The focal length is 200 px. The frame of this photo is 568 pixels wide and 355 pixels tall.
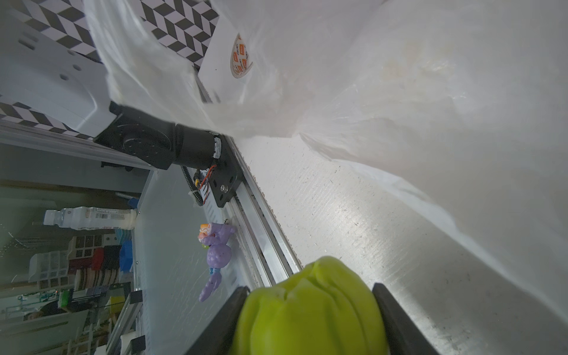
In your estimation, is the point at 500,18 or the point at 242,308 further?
the point at 500,18

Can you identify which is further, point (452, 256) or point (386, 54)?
point (386, 54)

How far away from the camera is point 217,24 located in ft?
1.428

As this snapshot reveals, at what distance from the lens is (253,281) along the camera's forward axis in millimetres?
245

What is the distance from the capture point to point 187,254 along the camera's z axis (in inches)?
14.25

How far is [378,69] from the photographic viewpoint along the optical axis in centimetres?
17.1

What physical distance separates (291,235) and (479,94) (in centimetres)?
18.5

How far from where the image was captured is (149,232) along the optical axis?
20.34 inches

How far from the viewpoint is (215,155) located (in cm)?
31.0

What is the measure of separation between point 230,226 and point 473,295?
9.94 inches

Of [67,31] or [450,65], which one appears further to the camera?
[67,31]

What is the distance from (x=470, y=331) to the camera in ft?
0.377

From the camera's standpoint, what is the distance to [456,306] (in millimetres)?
120

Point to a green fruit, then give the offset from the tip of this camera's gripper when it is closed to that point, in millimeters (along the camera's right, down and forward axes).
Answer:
(309, 306), offset (7, -11, -28)

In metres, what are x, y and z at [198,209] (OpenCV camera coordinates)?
(-0.170, 0.050, 0.360)

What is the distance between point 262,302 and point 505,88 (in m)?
0.175

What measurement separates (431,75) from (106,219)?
793 millimetres

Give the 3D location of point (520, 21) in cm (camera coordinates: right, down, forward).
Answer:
(13.9, -9.1, 12.1)
